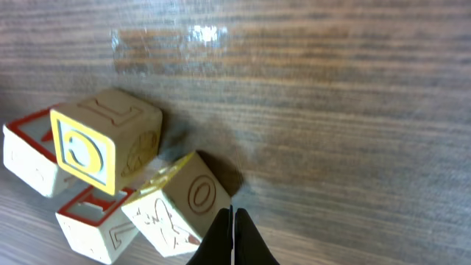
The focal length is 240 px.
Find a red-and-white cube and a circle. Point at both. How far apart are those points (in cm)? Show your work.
Red-and-white cube: pixel (100, 232), depth ≈ 11.9 cm
Circle: pixel (202, 191), depth ≈ 10.1 cm
Gap across the image ≈ 5.9 cm
Depth gap = 11.9 - 10.1 = 1.8 cm
Straight-line distance = sqrt(gap across the image^2 + depth gap^2) = sqrt(5.9^2 + 1.8^2) = 6.2 cm
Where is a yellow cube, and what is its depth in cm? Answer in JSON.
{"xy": [107, 125], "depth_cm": 8.8}
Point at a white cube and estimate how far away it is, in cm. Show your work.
Position in the image: (30, 160)
Edges: (20, 119), (50, 196)
Size in the image = sqrt((50 - 20)^2 + (196 - 119)^2) = 83 px
True size ≈ 3.9 cm
Depth = focal length * true size / size in the image = 240 * 3.9 / 83 = 11.3 cm
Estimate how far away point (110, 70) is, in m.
0.107
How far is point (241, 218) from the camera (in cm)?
8.1
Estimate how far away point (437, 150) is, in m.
0.078
